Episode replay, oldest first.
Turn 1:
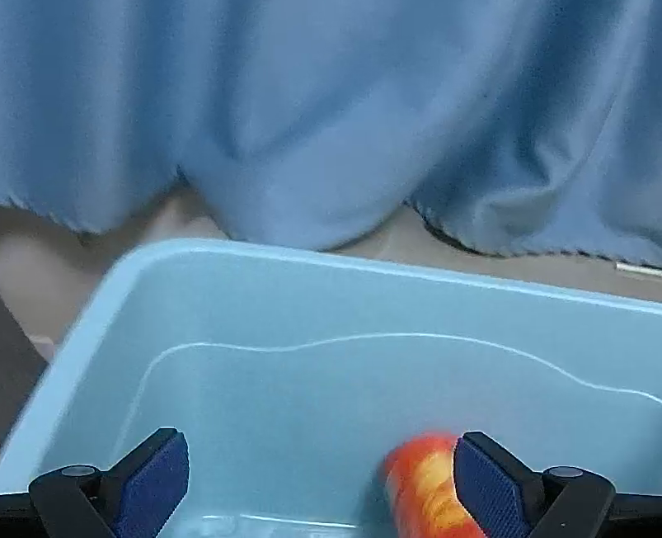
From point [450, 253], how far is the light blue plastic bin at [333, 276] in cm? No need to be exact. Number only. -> 48
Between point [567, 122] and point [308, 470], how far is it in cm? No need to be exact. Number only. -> 53
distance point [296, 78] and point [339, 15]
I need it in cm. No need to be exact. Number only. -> 8
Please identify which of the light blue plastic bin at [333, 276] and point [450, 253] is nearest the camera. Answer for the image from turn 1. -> light blue plastic bin at [333, 276]
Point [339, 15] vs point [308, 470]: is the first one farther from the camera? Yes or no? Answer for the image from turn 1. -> yes
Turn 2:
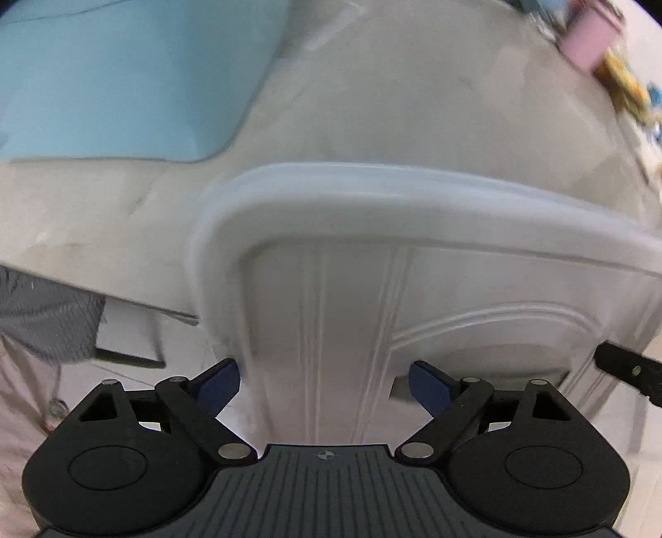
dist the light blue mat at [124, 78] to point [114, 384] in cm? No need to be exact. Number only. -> 12
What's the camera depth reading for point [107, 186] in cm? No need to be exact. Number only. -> 14
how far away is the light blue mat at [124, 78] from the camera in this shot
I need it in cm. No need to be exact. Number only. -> 9
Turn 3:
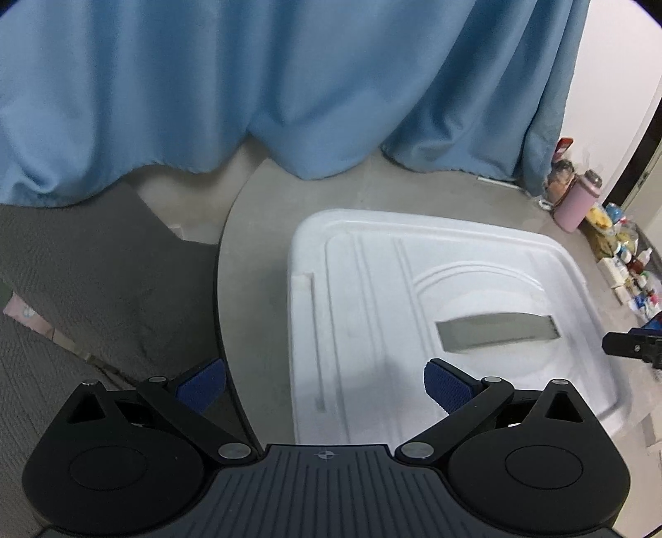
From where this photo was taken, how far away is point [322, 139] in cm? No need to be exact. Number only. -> 56
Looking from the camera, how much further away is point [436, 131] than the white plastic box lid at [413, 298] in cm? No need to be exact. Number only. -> 42
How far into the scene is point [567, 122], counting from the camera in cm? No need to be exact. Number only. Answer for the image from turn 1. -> 67
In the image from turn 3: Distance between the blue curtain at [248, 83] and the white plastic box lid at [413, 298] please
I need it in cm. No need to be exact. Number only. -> 59
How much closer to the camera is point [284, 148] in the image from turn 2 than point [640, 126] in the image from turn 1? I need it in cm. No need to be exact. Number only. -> 57
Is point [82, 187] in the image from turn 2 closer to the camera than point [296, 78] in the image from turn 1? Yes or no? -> yes
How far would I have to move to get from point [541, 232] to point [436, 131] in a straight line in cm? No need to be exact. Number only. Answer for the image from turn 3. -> 36
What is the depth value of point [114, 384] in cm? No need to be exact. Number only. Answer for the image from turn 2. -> 8
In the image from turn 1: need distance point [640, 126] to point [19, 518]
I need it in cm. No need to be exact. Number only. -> 81
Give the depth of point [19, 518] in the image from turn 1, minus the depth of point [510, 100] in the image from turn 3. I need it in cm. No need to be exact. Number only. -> -47
